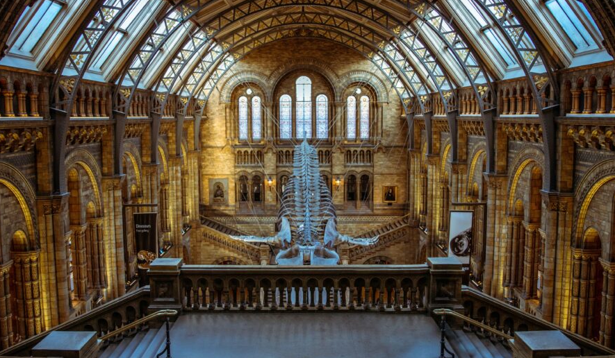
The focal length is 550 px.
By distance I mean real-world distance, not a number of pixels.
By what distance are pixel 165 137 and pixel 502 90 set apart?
16.6m

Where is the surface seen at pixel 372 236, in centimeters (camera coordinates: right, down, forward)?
(397, 353, 3383)

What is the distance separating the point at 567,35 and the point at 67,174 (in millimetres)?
14391

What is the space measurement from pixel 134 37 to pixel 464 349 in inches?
566

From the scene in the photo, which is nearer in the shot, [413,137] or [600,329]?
[600,329]

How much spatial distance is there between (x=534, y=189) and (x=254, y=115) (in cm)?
2199

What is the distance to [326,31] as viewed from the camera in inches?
1327

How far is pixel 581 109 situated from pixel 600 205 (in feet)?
7.98

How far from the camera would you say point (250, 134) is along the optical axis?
3654 cm

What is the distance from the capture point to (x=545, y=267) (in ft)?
50.8

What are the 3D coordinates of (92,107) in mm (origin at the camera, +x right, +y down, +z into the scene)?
(-6877, -2274, 17529)

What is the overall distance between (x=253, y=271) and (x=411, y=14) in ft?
48.5

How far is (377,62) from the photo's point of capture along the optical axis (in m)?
34.1

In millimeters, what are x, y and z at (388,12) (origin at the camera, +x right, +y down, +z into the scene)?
(3199, -6562, 21833)

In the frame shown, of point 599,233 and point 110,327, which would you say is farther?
point 599,233

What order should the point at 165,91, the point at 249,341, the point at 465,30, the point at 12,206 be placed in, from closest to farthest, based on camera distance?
the point at 249,341, the point at 12,206, the point at 465,30, the point at 165,91

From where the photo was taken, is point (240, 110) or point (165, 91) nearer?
point (165, 91)

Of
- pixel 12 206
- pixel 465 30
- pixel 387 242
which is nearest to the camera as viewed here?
pixel 12 206

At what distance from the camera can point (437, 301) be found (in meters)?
9.46

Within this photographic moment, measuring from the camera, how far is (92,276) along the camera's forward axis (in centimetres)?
1919

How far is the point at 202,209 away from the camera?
36897 millimetres

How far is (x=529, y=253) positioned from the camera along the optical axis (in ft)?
58.2

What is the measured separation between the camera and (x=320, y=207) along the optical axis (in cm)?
2916
